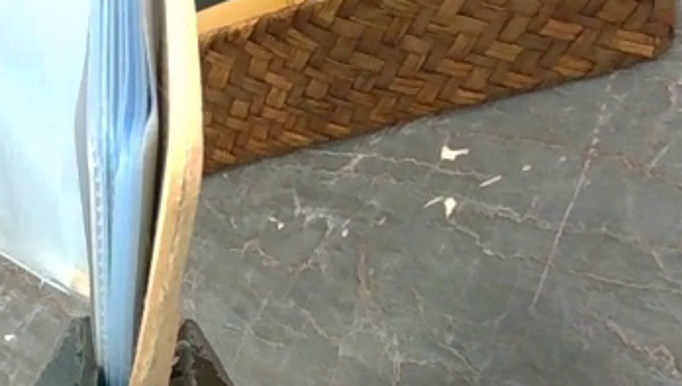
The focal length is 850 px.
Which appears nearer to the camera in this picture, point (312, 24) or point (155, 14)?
point (155, 14)

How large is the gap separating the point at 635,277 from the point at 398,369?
8.1 cm

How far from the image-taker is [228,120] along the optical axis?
1.223 feet

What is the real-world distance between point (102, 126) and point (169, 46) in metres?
0.013

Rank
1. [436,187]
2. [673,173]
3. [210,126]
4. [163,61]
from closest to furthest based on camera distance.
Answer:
[163,61], [673,173], [436,187], [210,126]

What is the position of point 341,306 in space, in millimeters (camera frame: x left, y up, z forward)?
(1, -44, 334)

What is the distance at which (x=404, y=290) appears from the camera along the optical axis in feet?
1.073

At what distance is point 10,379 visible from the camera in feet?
1.251

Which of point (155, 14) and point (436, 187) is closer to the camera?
point (155, 14)

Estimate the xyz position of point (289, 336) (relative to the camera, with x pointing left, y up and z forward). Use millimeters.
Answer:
(21, -56, 335)

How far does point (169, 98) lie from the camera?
3.94 inches

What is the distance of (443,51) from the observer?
336 mm

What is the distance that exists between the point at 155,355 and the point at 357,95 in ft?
0.850

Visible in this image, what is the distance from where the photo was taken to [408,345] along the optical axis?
1.030ft

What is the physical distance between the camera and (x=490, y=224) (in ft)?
1.083

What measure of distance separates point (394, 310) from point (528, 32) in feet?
0.365

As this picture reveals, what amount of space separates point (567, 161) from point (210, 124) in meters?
0.144

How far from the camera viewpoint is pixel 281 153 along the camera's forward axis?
39.0 cm

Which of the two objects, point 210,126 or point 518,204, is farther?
point 210,126

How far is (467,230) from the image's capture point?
1.091ft

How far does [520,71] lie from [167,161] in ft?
0.863

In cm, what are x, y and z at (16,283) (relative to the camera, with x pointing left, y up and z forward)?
(16.8, -4.7, 41.9)

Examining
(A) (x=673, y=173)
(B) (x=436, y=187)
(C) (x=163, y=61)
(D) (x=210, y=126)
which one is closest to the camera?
(C) (x=163, y=61)
